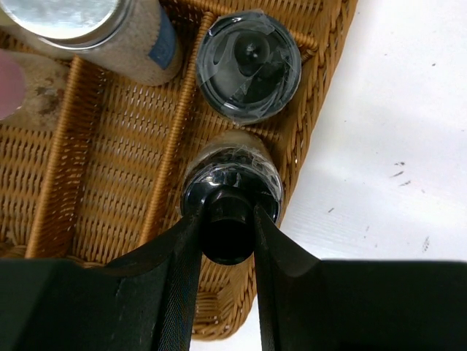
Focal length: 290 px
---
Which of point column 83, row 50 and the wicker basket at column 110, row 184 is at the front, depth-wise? Point column 83, row 50 is nearer.
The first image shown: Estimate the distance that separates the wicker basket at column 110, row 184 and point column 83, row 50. ~168 mm
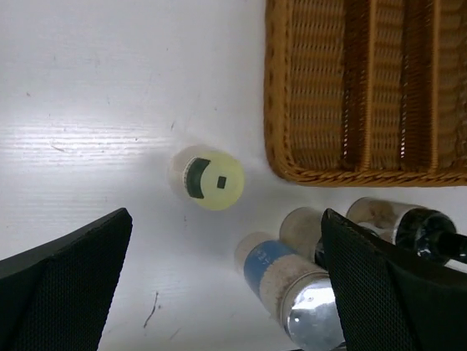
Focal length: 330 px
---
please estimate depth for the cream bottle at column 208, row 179 About 257 mm from the camera.
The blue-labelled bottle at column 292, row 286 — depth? The camera is 249 mm from the blue-labelled bottle at column 292, row 286.
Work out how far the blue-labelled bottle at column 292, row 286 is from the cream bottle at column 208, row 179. Close to 104 mm.
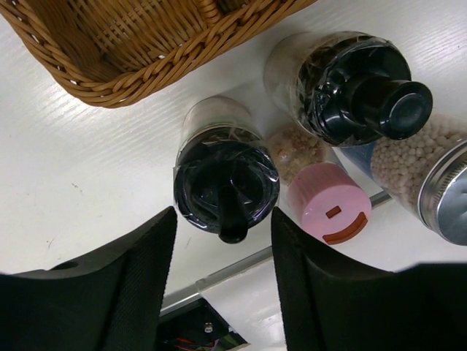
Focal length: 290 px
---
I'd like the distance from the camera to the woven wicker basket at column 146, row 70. Approximately 176 mm.
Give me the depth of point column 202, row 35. 172 mm.
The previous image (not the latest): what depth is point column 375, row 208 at Somewhere near 375 mm.
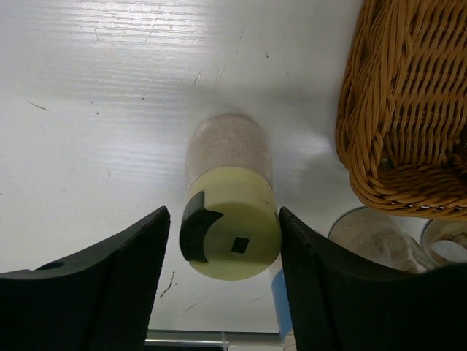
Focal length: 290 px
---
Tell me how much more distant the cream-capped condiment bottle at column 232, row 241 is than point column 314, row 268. The cream-capped condiment bottle at column 232, row 241 is 49 mm farther back.
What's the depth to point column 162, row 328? It's about 319 mm away.
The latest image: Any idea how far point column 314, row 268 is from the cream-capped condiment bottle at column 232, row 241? roughly 54 mm
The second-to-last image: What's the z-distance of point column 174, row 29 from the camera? Estimated at 215 mm.
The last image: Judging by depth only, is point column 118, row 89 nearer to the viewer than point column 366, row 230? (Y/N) Y.
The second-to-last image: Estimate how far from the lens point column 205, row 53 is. It's roughly 174 mm from the lens.
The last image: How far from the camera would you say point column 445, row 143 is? Somewhere near 215 mm.
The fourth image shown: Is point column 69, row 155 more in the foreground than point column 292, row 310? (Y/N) N.
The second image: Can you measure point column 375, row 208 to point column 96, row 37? Somewhere around 352 mm.
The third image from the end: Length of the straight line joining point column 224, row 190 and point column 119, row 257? My estimate is 136 mm.
